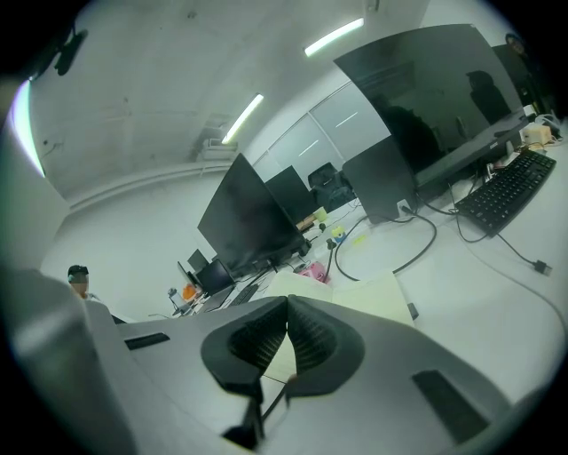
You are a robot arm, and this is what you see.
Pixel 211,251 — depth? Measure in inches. Maybe 106.3 inches.
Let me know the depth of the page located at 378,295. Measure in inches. The camera is 8.3 inches from the page located at 378,295.
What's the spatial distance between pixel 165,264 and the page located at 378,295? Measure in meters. They're about 2.961 meters apart.
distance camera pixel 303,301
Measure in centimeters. Its depth is about 9.1 centimeters.
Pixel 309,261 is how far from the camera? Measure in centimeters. 54.9 centimeters, roughly.
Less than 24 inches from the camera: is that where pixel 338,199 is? no
